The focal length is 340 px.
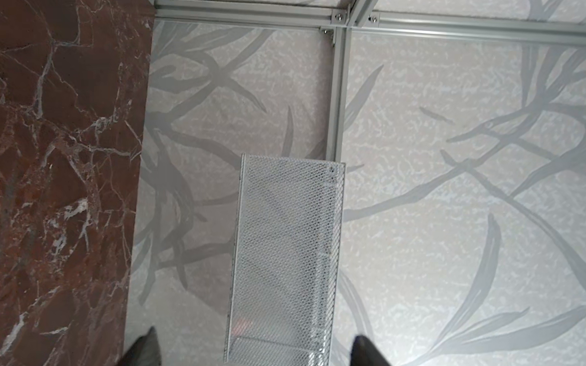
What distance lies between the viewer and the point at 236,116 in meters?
0.68

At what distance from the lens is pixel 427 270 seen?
2.334 feet

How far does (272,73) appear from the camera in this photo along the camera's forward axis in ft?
2.22

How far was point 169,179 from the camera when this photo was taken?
0.68m

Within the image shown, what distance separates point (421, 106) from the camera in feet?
2.27

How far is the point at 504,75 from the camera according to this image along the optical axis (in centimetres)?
69.4

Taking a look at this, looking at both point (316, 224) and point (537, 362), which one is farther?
point (537, 362)

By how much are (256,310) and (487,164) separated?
51.5 cm

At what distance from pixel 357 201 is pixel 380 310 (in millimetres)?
206

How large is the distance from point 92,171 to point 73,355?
0.24m

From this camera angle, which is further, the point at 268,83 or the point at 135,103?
the point at 268,83

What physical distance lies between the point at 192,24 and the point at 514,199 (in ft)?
2.35

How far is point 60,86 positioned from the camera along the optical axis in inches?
13.99

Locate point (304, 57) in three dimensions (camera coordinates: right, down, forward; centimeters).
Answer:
(1.9, -24.0, 67.6)

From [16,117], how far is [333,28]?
21.41 inches

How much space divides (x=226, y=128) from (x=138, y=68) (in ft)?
0.66

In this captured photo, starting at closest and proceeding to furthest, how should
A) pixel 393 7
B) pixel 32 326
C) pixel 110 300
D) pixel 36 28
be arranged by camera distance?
pixel 36 28 < pixel 32 326 < pixel 110 300 < pixel 393 7

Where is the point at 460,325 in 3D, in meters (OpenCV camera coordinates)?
(0.318, 0.255, 0.718)

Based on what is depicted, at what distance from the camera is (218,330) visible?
70.1 cm

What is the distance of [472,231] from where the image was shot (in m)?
0.71

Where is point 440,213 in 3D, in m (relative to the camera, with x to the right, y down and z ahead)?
(0.282, 0.052, 0.706)

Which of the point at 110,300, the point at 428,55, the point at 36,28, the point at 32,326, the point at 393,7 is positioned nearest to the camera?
the point at 36,28
